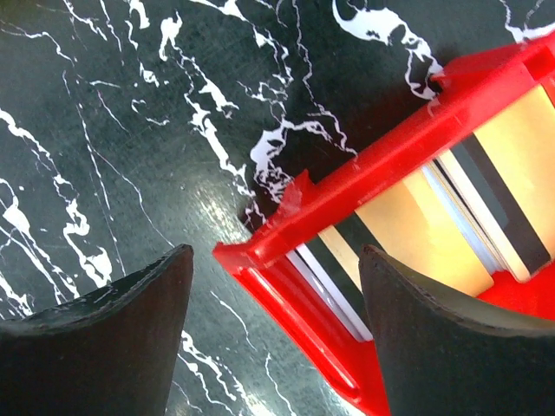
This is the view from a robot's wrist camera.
**Which sits further from the lens, point (192, 286) or point (253, 133)? Tell me briefly.**
Point (192, 286), I'd say.

**How far does point (121, 94) lie from the point of view of this shot? Tell me briefly.**
About 188mm.

**Give me the range from the camera to point (141, 100). Tell me briefly.**
I'd say 188mm.

**Point (233, 122) is how far from the camera? Tell me briefly.**
187mm from the camera.

**Let me know the depth of point (75, 71). Tell me briefly.**
Looks like 187mm.

**So how far away from us is point (407, 214) in this picture? Tell me briefly.**
Estimated at 175mm.

